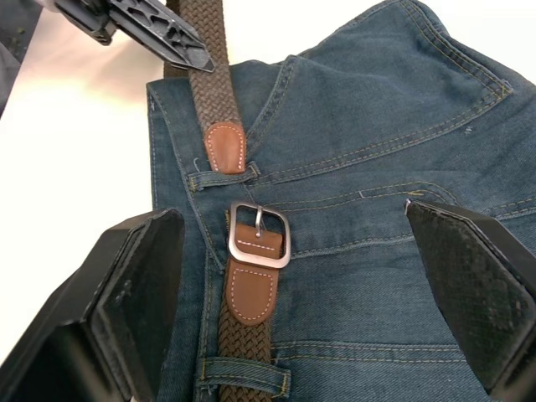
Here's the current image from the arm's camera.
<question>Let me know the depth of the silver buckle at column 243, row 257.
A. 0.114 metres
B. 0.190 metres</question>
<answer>B</answer>
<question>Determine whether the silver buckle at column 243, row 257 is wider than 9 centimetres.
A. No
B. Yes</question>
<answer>A</answer>
